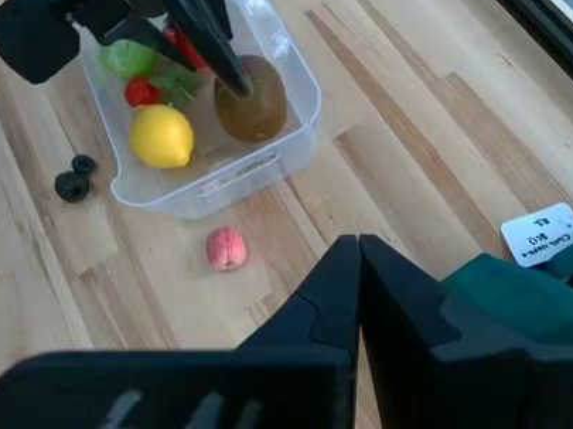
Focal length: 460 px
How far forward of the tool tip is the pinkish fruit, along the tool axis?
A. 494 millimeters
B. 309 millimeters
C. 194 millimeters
C. 194 millimeters
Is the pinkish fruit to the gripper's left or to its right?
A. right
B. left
B. left
